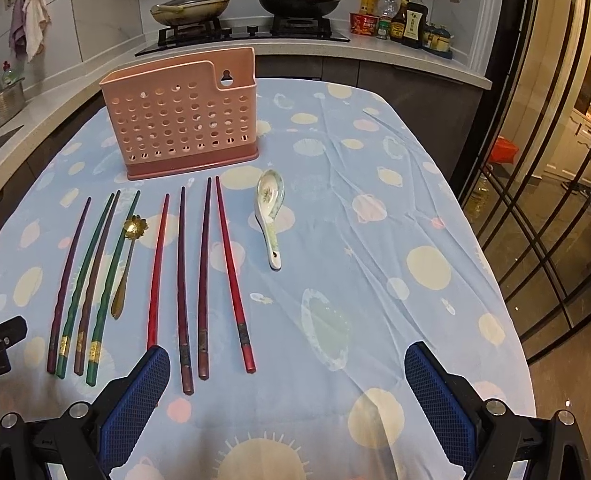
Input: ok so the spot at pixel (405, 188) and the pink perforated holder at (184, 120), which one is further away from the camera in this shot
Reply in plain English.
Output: Of the spot at pixel (405, 188) and the pink perforated holder at (184, 120), the more distant from the viewpoint is the spot at pixel (405, 188).
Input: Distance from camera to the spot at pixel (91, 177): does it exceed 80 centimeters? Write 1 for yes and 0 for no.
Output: 0
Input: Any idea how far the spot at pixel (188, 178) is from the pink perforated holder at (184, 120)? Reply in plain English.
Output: The segment joining the spot at pixel (188, 178) and the pink perforated holder at (184, 120) has a length of 7.6 centimeters.
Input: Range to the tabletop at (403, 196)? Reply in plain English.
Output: The image puts the tabletop at (403, 196) at a depth of 34.8 centimeters.
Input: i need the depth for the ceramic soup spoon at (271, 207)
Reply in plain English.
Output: The ceramic soup spoon at (271, 207) lies at roughly 31.1 centimeters from the camera.
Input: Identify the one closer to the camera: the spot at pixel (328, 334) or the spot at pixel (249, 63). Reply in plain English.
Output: Of the spot at pixel (328, 334) and the spot at pixel (249, 63), the shallower in depth is the spot at pixel (328, 334).
